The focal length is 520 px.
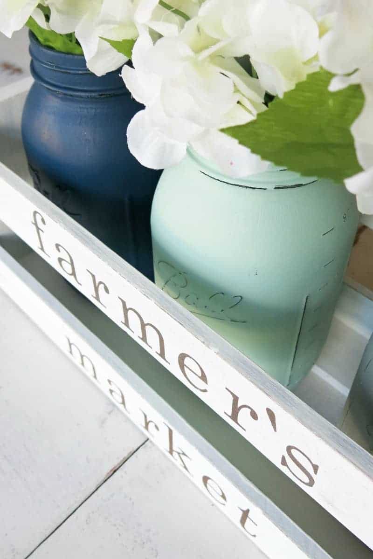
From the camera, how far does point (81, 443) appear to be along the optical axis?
14.2 inches

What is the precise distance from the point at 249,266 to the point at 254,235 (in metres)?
0.02

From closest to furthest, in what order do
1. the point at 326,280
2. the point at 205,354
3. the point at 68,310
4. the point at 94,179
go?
the point at 205,354, the point at 326,280, the point at 94,179, the point at 68,310

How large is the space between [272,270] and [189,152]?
63 millimetres

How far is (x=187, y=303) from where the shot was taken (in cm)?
28

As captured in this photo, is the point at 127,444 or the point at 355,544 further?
the point at 127,444

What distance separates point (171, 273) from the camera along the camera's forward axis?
0.27 metres

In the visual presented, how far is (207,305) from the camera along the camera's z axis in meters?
0.26

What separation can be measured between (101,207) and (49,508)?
0.64ft

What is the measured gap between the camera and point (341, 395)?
341 mm

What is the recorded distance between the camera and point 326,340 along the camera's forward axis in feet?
1.17

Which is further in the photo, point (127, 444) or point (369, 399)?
point (127, 444)

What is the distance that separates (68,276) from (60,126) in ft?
0.28

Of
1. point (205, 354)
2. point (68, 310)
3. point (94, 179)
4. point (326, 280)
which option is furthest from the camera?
point (68, 310)

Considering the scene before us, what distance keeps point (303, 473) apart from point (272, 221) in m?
0.10

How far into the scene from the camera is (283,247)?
225 mm

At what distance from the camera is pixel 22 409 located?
1.24ft

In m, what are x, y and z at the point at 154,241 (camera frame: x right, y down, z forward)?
(-0.02, -0.02, 0.27)

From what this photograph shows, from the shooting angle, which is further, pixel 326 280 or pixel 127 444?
pixel 127 444

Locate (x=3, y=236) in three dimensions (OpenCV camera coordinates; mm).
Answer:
(-149, -35, 428)

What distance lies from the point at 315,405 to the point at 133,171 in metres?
0.19

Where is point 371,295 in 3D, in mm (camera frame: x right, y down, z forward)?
(123, 11, 348)

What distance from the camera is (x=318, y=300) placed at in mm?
263
